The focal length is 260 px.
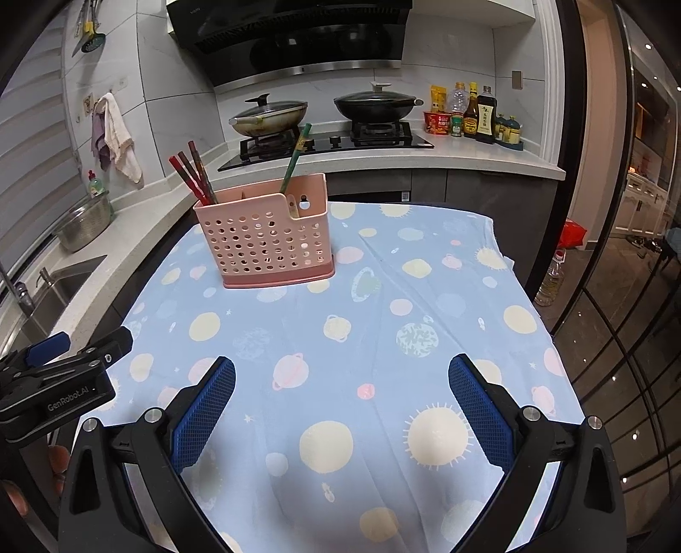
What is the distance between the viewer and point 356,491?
18.0 centimetres

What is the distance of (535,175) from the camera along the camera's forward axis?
2.265 ft

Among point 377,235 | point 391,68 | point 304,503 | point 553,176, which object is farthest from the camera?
point 391,68

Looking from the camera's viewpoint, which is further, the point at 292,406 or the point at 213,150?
the point at 213,150

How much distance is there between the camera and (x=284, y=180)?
328 mm

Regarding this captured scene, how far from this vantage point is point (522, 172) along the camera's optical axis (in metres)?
0.693

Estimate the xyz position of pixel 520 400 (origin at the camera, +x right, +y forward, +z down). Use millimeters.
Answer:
(196, 220, 126)

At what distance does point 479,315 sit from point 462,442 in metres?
0.174

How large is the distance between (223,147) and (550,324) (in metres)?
1.981

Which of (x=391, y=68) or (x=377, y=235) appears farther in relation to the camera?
(x=391, y=68)

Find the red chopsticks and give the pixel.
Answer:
(193, 177)

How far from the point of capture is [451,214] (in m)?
0.514

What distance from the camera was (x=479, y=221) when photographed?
494 mm

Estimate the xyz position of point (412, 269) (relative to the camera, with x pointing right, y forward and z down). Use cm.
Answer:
(10.9, 39.7, -2.5)

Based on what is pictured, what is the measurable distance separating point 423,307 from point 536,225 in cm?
89.9

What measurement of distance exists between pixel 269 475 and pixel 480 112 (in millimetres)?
1285

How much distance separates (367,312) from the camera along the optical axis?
33.9 centimetres

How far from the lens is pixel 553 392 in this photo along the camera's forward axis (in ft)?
0.712
